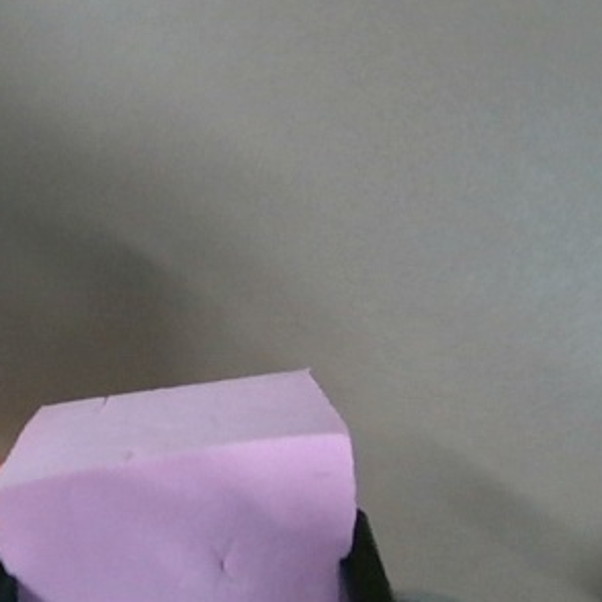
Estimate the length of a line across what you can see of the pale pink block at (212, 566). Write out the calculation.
Actual span: about 5.3 cm
Opposite edges: (20, 592), (347, 549)
Span in the image = sqrt((347 - 20)^2 + (592 - 549)^2) = 330 px
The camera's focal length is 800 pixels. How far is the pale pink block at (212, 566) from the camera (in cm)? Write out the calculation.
Depth = focal length * actual span / span in the image = 800 * 5.3 / 330 = 12.8 cm
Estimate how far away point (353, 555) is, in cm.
13.5
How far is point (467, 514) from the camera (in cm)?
27.5
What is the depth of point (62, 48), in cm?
28.9
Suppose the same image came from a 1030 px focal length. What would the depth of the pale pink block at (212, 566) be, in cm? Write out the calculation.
Depth = focal length * actual span / span in the image = 1030 * 5.3 / 330 = 16.5 cm
